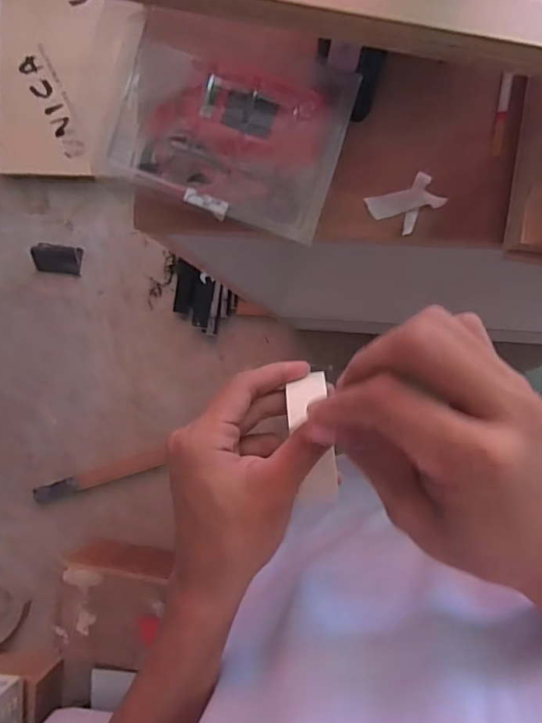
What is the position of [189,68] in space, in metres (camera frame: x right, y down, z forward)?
(-0.058, -0.220, 0.408)

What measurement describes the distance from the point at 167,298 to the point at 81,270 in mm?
268

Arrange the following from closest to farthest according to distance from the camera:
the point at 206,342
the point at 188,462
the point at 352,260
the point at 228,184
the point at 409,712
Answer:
the point at 409,712 → the point at 188,462 → the point at 228,184 → the point at 352,260 → the point at 206,342

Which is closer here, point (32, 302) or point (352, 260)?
point (352, 260)

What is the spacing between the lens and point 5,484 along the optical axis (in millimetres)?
1563

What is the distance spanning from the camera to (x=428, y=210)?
1.339 feet

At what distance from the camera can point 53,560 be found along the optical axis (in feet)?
5.045

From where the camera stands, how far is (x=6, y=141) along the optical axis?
1.559m

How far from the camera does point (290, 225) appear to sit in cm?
38.2

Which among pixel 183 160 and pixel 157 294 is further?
pixel 157 294

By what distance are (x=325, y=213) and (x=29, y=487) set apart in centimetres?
144.8

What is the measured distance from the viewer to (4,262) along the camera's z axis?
5.132 ft

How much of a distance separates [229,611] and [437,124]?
39.5 cm

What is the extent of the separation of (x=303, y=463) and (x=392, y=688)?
121mm

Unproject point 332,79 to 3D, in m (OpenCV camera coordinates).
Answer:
(0.049, -0.212, 0.396)

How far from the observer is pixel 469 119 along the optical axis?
40.7cm

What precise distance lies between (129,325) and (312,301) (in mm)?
645

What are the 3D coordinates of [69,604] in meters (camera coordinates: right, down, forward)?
(-0.508, 0.625, 1.294)

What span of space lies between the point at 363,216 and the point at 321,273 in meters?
0.678

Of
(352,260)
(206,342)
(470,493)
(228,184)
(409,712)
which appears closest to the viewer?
(470,493)

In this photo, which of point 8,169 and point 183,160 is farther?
point 8,169

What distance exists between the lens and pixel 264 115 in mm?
402

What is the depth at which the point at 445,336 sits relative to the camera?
180 mm
